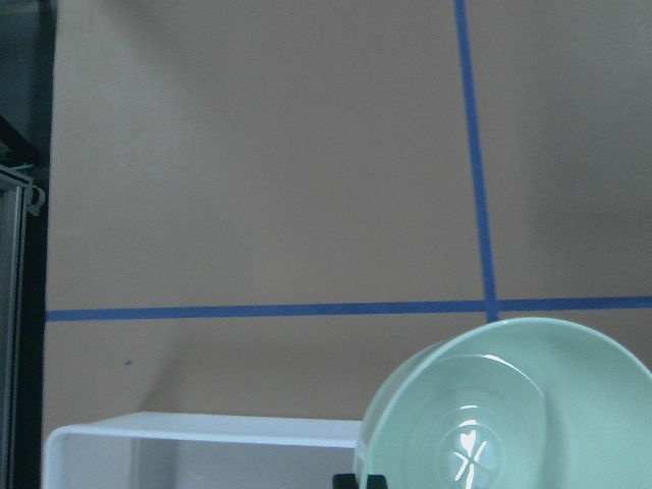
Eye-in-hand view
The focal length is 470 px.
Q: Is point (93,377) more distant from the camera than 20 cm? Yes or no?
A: yes
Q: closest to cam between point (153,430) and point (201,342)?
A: point (153,430)
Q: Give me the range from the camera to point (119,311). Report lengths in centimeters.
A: 43.4 cm
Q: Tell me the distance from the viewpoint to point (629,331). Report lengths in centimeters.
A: 39.8 cm
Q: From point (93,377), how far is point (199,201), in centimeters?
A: 18.6 cm
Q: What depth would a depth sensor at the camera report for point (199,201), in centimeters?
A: 44.4 cm
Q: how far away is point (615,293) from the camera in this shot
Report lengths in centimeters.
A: 40.4 cm
